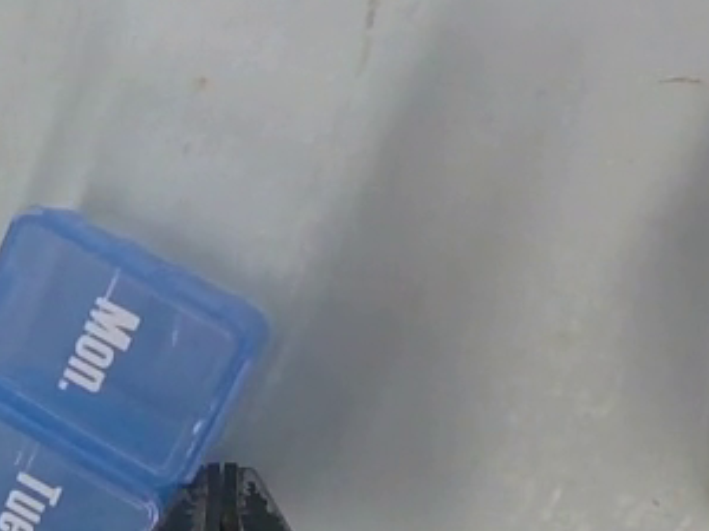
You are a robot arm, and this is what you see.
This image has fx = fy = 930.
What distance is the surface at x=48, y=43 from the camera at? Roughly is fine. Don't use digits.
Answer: one hundred forty-nine millimetres
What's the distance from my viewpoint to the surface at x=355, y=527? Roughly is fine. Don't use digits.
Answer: one hundred forty-six millimetres
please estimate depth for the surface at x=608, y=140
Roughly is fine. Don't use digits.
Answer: one hundred forty-three millimetres
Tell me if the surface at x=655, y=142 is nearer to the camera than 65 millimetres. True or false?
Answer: false
